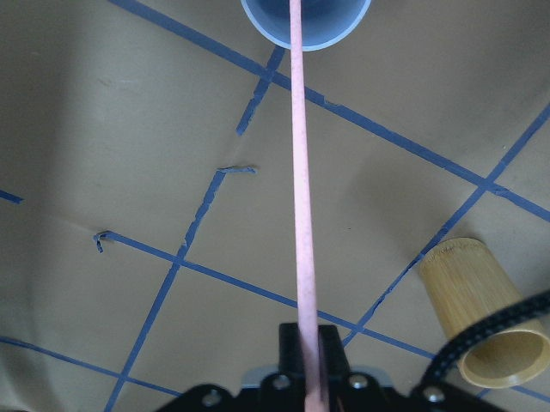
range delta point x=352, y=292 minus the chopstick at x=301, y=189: 30.0cm
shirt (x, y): Not in the image
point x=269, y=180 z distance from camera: 40.7cm
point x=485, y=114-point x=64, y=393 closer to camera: Point x=485, y=114
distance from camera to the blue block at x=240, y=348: Not in the image
